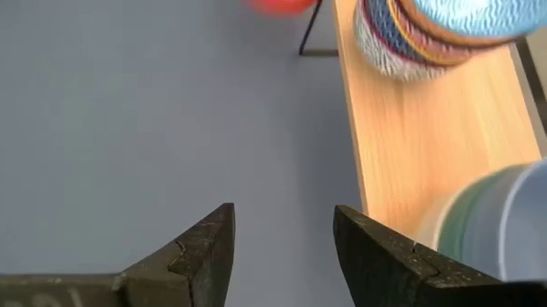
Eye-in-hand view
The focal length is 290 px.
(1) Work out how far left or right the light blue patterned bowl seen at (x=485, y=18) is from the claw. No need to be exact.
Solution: 0.15 metres right to line up with the light blue patterned bowl seen at (x=485, y=18).
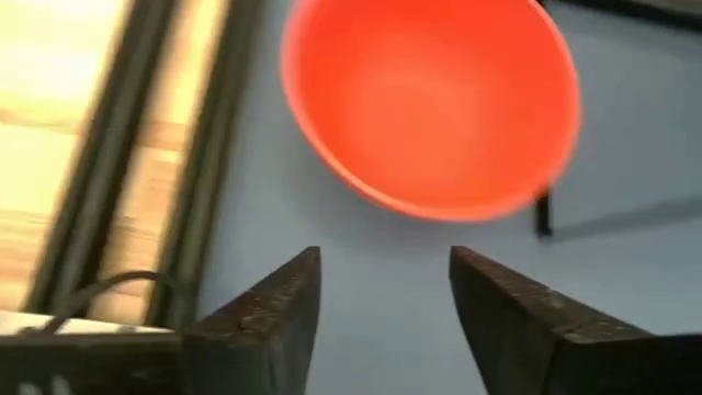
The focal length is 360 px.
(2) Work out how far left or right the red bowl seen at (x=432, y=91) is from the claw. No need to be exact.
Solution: 0.04 metres right to line up with the red bowl seen at (x=432, y=91).
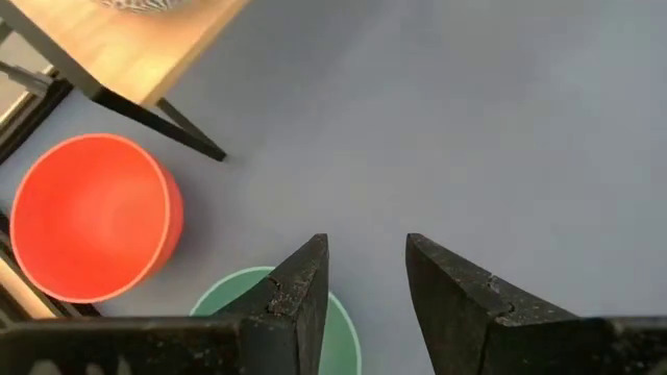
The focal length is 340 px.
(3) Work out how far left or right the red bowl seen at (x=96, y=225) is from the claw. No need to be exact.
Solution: 0.27 metres left to line up with the red bowl seen at (x=96, y=225).
